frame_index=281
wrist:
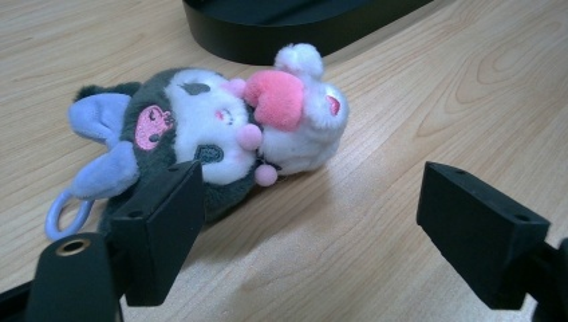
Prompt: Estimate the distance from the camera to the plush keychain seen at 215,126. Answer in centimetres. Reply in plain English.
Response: Close to 11.6 cm.

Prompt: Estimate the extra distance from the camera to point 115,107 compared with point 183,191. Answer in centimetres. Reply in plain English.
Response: 4.3 cm more distance.

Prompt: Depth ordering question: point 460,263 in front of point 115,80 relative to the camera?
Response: Yes.

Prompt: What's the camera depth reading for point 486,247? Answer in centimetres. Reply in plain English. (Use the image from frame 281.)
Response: It's about 6.6 cm away.

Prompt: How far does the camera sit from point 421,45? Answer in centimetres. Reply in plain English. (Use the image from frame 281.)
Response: 23.0 cm.

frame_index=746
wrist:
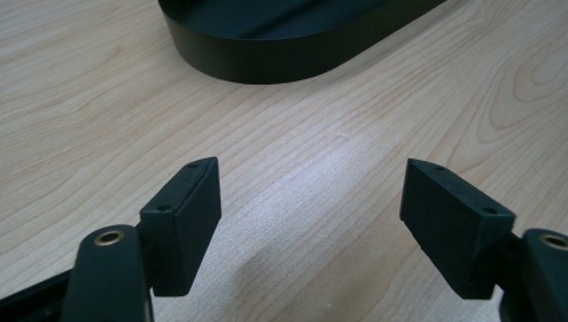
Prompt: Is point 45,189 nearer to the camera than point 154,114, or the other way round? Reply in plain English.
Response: Going with point 45,189.

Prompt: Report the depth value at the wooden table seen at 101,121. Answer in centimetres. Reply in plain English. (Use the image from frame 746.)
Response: 17.2 cm from the camera.

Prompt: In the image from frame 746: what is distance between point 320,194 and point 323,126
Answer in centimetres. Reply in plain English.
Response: Straight line: 4.2 cm.

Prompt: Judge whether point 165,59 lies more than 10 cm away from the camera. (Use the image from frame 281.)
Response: Yes.

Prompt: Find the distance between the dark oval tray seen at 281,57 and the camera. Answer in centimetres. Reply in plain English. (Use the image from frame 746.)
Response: It's about 16.9 cm away.

